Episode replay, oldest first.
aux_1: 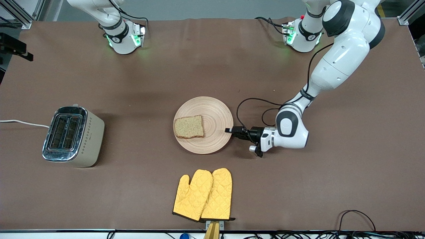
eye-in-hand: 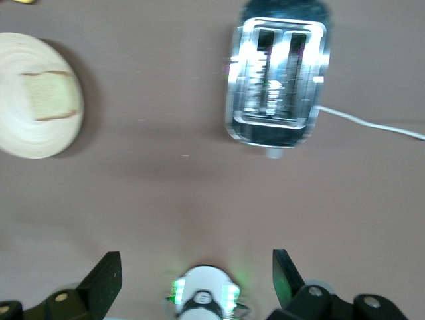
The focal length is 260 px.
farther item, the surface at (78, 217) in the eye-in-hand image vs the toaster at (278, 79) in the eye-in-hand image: surface at (78, 217) in the eye-in-hand image
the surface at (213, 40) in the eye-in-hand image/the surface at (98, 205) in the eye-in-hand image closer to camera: surface at (213, 40) in the eye-in-hand image
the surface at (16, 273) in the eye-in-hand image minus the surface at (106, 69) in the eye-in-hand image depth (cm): 20.8
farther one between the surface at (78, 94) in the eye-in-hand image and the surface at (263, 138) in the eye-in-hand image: surface at (78, 94) in the eye-in-hand image
